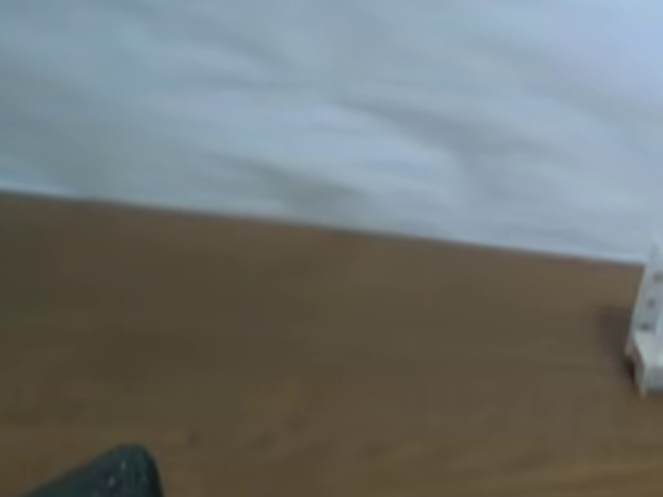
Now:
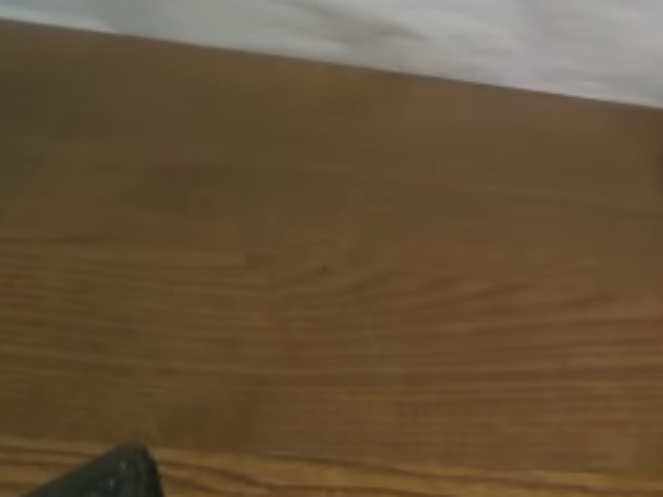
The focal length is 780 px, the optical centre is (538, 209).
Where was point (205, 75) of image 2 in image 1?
[156, 239]
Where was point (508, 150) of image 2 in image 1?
[450, 307]
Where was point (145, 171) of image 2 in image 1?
[90, 342]
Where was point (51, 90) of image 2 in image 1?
[1, 259]
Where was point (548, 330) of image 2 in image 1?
out of view
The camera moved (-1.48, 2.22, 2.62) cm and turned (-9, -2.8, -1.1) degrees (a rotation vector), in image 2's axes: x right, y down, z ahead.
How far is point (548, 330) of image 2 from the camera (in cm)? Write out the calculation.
In image 1: out of view, so can't triangulate
Estimated depth ≈ 38.2 cm
